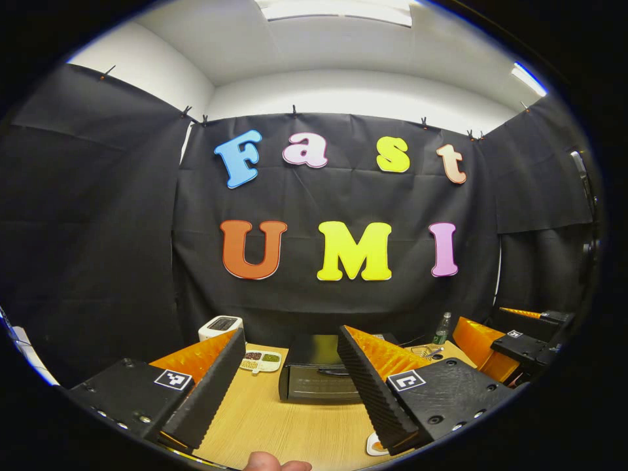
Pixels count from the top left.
[INFO] the spot at pixel column 430, row 216 range from camera (mm): 873
[INFO] the spot at pixel column 254, row 314 range from camera (mm): 820
[INFO] the spot at pixel column 164, row 329 range from camera (mm): 683
[INFO] the spot at pixel column 382, row 281 range from camera (mm): 849
[INFO] the spot at pixel column 220, row 144 range from camera (mm): 920
